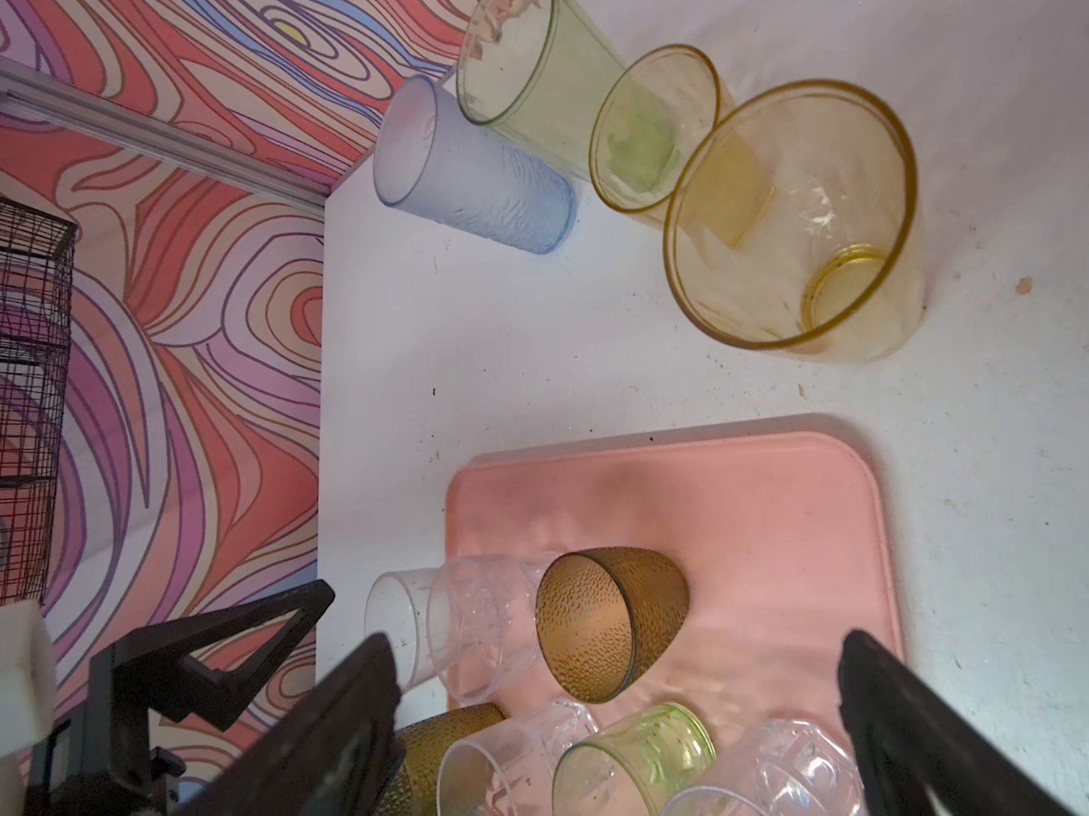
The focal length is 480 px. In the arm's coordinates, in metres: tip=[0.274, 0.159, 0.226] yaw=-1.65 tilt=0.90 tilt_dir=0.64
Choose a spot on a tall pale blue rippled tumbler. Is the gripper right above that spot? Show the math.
Tall pale blue rippled tumbler: at (452, 174)
Where the gripper would land: (856, 537)
Error right in the image ≈ -0.198 m
Error up in the image ≈ 0.213 m
Image right, in the arm's axes = (cos(yaw), sin(yaw)) = (cos(-1.65), sin(-1.65)) = (-0.079, -0.997)
Image up, in the arm's axes = (-sin(yaw), cos(yaw)) = (0.997, -0.079)
Move = error right × image right + error up × image up = -0.198 × (-0.079, -0.997) + 0.213 × (0.997, -0.079) = (0.228, 0.181) m
Goal = tip + move = (0.274, 0.159) + (0.228, 0.181) = (0.502, 0.340) m
Length of the move = √(0.228² + 0.181²) = 0.291 m
Lined up (within 0.02 m)? 0.291 ≥ 0.02, so no
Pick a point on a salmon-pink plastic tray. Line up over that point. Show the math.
Salmon-pink plastic tray: at (759, 508)
Where the gripper would land: (856, 537)
Error right in the image ≈ -0.052 m
Error up in the image ≈ 0.012 m
Image right, in the arm's axes = (cos(yaw), sin(yaw)) = (cos(-1.65), sin(-1.65)) = (-0.079, -0.997)
Image up, in the arm's axes = (-sin(yaw), cos(yaw)) = (0.997, -0.079)
Move = error right × image right + error up × image up = -0.052 × (-0.079, -0.997) + 0.012 × (0.997, -0.079) = (0.016, 0.051) m
Goal = tip + move = (0.274, 0.159) + (0.016, 0.051) = (0.290, 0.210) m
Length of the move = √(0.016² + 0.051²) = 0.053 m
Already lined up (within 0.02 m)? 0.053 ≥ 0.02, so no
